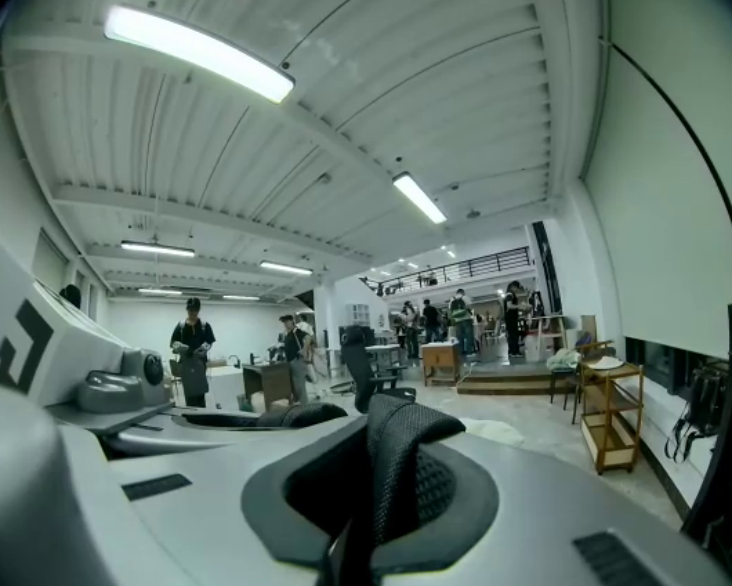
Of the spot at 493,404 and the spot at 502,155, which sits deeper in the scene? spot at 493,404
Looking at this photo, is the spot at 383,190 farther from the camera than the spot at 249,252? No.
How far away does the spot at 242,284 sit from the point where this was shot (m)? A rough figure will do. 5.3
